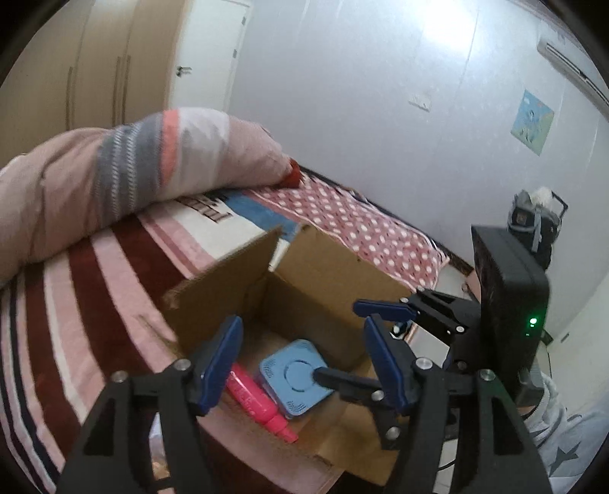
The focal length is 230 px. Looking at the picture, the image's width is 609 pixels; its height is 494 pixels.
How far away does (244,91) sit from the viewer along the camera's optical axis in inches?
84.73

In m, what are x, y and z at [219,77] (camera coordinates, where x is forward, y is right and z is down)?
(2.021, -0.988, -2.120)

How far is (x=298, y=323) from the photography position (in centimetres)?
28.5

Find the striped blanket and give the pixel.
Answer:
(95, 289)

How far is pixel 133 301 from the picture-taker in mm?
292

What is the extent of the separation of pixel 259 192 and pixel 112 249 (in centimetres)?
42.5

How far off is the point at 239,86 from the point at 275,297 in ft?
9.52

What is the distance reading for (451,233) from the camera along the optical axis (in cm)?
155.7

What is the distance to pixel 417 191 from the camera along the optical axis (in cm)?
160.2

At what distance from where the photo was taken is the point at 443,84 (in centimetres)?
108.2

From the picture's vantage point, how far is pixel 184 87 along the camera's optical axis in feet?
5.81

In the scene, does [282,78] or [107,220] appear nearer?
[107,220]

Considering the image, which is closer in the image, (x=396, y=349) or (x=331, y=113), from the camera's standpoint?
(x=396, y=349)

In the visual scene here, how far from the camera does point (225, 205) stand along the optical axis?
1.835ft

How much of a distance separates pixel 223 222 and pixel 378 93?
1.68 m

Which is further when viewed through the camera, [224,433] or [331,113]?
[331,113]

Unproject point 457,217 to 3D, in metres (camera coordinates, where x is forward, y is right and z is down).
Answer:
(1.477, 1.169, -0.298)

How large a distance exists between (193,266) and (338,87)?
194.2 centimetres
